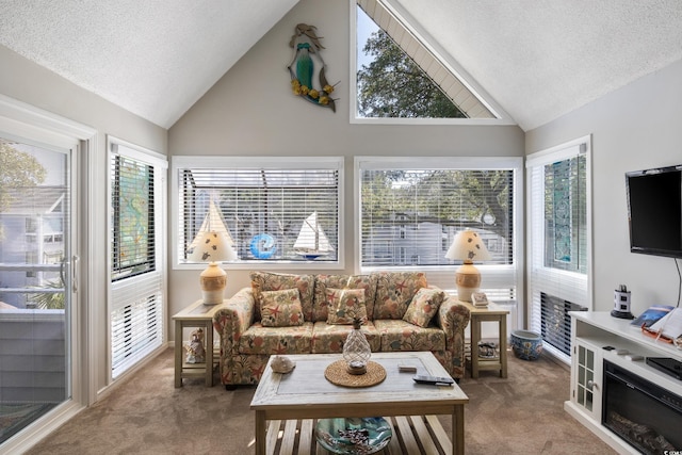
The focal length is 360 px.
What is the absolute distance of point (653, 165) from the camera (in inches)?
96.3

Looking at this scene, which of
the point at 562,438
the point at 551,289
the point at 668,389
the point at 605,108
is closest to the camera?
the point at 668,389

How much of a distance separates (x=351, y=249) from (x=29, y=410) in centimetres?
284

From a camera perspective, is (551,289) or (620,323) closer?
(620,323)

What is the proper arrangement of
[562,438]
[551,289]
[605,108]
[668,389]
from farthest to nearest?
1. [551,289]
2. [605,108]
3. [562,438]
4. [668,389]

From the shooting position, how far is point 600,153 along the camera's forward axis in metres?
2.93

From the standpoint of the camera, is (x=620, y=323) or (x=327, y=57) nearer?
(x=620, y=323)

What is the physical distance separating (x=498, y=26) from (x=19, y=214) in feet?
12.4

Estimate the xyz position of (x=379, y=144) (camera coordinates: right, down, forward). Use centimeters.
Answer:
(43, -92, 394)

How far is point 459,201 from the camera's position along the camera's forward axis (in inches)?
158

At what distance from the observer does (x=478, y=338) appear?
3.16 m

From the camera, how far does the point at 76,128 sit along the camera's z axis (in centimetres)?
254

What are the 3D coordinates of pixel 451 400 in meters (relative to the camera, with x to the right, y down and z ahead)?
(0.58, 0.91, 1.88)

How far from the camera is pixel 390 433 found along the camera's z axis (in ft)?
6.73

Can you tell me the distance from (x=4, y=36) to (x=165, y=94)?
1400 mm

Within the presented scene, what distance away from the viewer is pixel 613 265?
281 centimetres

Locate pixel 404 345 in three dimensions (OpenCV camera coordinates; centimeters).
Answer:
(53, 99, 299)

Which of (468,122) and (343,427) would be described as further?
(468,122)

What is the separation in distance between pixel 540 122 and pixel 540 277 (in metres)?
1.63

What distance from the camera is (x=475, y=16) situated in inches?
122

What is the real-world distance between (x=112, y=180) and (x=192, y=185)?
3.16 ft

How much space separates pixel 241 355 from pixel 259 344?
0.58 feet

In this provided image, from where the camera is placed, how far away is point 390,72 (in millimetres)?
4031
